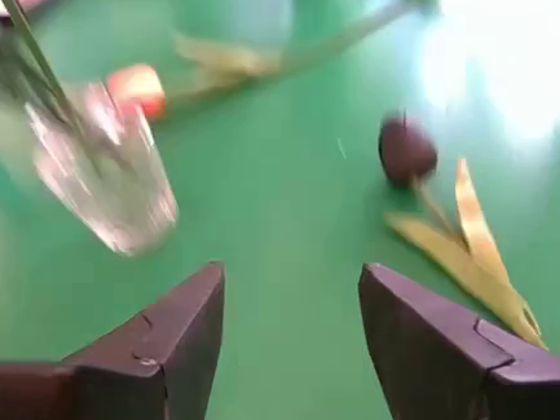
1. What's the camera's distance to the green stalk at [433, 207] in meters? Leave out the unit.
0.285
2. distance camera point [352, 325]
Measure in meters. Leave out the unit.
0.091
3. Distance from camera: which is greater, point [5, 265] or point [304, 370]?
point [5, 265]
